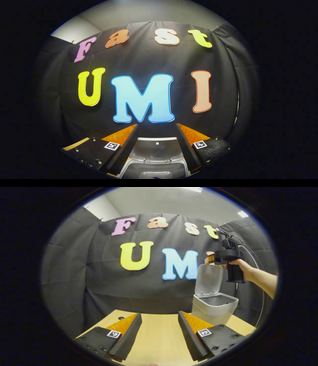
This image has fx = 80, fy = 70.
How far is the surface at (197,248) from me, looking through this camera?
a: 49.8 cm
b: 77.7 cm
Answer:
b
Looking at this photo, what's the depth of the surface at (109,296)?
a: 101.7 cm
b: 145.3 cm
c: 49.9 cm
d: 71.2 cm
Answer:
d
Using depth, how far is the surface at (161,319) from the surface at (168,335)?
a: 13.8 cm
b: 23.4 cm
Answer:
b
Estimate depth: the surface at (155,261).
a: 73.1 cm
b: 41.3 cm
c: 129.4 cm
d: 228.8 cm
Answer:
a
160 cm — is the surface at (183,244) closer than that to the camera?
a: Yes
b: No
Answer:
a
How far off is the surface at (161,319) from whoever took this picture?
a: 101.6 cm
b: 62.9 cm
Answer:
b
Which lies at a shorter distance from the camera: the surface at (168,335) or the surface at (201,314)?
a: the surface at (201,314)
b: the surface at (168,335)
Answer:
a
